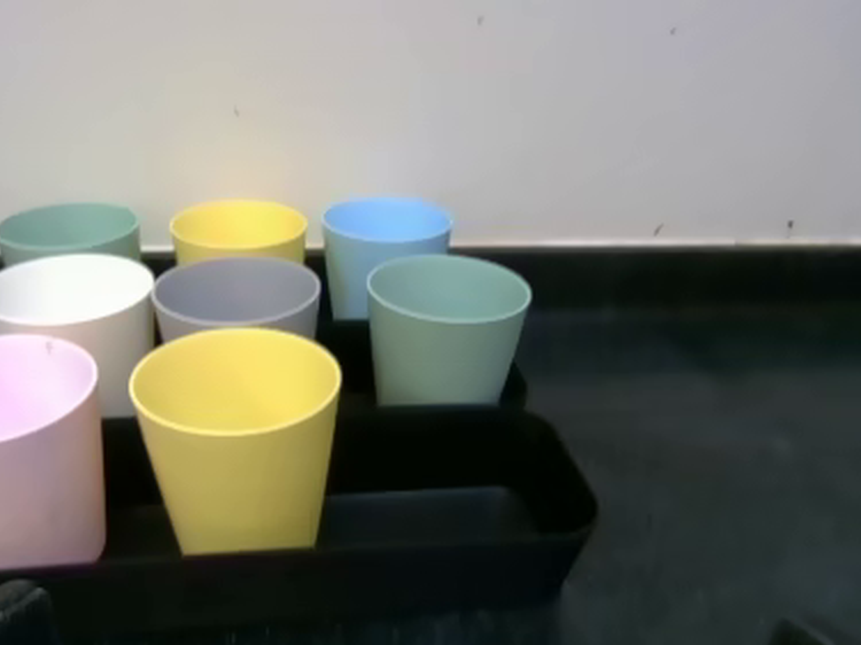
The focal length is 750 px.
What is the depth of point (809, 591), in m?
0.308
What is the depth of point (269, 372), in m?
0.294
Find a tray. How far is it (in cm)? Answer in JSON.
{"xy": [460, 501], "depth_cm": 34.6}
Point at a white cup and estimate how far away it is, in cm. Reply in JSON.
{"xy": [67, 297], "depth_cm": 35.4}
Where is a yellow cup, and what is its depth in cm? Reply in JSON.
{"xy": [235, 389], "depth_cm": 29.7}
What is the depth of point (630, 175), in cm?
48.4
